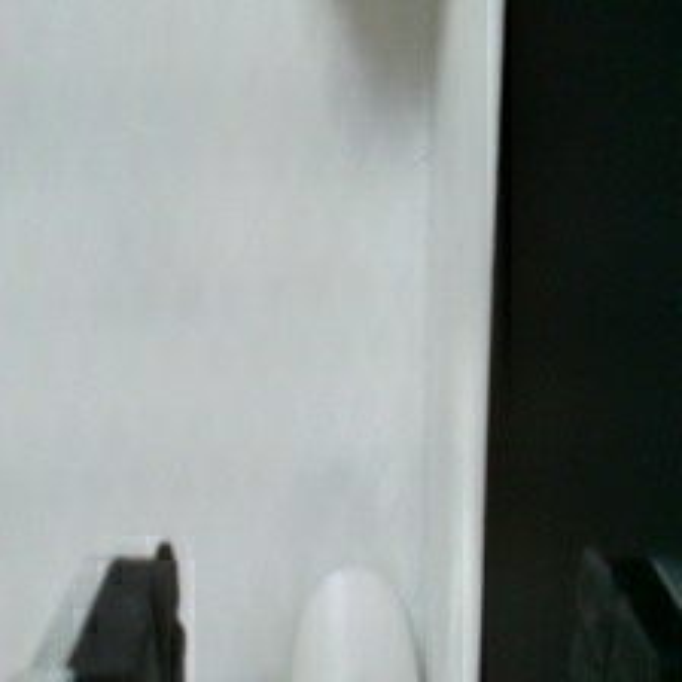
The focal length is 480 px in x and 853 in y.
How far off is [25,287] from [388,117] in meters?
0.090

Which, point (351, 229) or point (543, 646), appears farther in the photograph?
point (543, 646)

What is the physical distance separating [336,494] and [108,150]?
0.073 metres

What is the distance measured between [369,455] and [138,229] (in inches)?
2.56

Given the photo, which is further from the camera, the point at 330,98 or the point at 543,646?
the point at 543,646

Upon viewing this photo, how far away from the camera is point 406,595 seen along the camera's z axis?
0.132 m

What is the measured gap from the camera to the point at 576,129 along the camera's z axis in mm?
117

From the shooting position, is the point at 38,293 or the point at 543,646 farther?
the point at 543,646

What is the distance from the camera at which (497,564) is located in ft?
0.435

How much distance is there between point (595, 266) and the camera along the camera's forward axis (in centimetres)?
12.2

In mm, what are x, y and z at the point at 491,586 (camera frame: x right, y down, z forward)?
(40, 39, 134)

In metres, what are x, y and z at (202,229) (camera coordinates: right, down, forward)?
(-0.034, -0.014, 0.115)

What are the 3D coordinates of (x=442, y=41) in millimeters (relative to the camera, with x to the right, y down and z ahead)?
(22, -38, 111)

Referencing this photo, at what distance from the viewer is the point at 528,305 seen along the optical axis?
123 millimetres

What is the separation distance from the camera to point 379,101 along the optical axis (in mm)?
113

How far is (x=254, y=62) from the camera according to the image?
111 mm

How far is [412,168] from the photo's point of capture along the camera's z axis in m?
0.115

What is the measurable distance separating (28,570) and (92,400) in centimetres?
3.3

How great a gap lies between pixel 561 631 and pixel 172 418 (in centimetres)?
11.2

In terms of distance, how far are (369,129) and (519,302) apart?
0.046 m

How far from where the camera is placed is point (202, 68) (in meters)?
0.110
